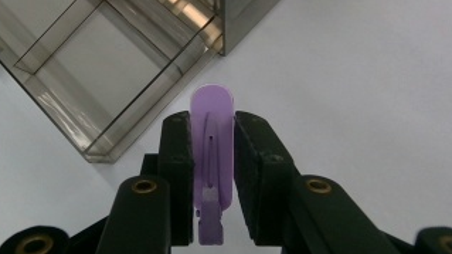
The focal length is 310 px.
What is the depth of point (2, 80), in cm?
19.6
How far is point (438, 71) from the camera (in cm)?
16.4
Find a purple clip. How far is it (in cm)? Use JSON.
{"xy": [211, 107], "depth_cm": 9.0}
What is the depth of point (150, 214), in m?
0.062
